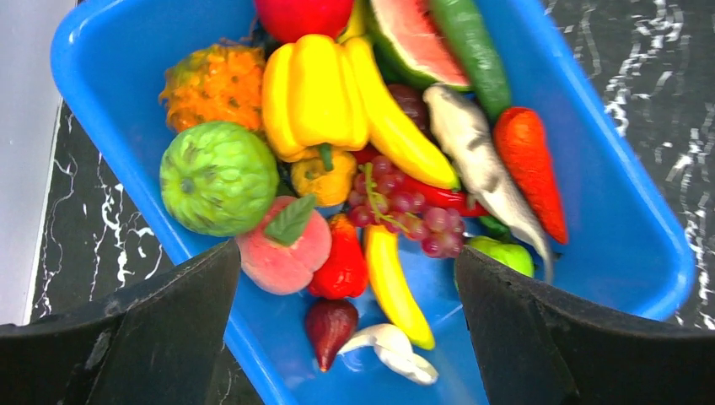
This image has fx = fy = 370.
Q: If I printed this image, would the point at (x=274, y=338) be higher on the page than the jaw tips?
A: No.
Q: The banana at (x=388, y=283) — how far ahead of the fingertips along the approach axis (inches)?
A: Looks like 3.0 in.
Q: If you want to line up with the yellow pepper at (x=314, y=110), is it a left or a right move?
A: The yellow pepper at (x=314, y=110)? left.
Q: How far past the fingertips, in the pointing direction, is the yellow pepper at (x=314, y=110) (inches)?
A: Close to 4.5 in.
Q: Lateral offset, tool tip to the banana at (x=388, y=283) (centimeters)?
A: For the banana at (x=388, y=283): 3.5 cm to the right.
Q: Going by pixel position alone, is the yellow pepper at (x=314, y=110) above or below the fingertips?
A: The yellow pepper at (x=314, y=110) appears above the fingertips in the 2D image.
